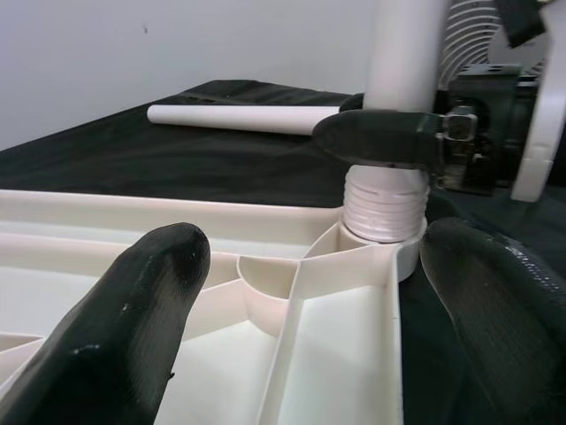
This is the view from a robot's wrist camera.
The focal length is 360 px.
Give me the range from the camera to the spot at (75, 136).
456mm
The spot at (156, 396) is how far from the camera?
70mm
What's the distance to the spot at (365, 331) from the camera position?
184mm
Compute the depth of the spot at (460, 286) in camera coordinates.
83mm
